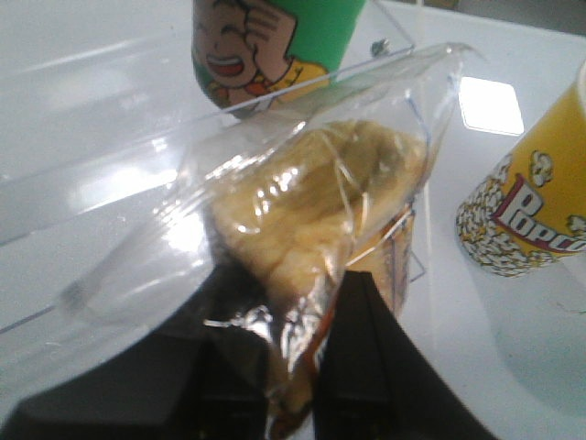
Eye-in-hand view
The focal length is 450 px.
<question>How far off is the spot at pixel [418, 152] from whoever took this picture?
(1) 14.6 centimetres
(2) 9.0 centimetres</question>
<answer>(1)</answer>
<question>Can you tell how far the spot at pixel [452, 373] is from the camera?
(1) 36.4 centimetres
(2) 22.6 centimetres</question>
<answer>(1)</answer>
<question>For this image, determine the depth of the spot at pixel [238, 37].
(1) 15.7 centimetres
(2) 92.9 centimetres
(3) 28.4 centimetres
(4) 51.3 centimetres</question>
<answer>(1)</answer>
<question>what is distance of the spot at pixel [144, 202] to the camera
(1) 99.5 centimetres
(2) 160.7 centimetres
(3) 38.2 centimetres
(4) 61.7 centimetres</question>
<answer>(3)</answer>
<question>The spot at pixel [448, 243] — depth?
(1) 5.2 centimetres
(2) 10.4 centimetres
(3) 21.0 centimetres
(4) 42.4 centimetres</question>
<answer>(4)</answer>
